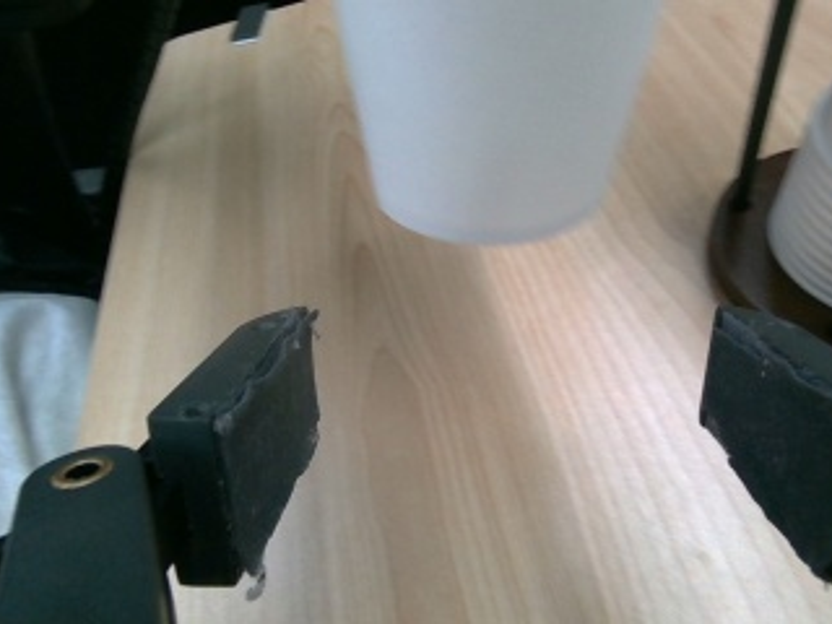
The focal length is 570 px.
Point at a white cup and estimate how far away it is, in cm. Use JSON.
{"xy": [495, 81], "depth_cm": 8.9}
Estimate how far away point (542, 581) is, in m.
0.165
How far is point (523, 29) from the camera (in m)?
0.084
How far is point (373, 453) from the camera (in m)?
0.197
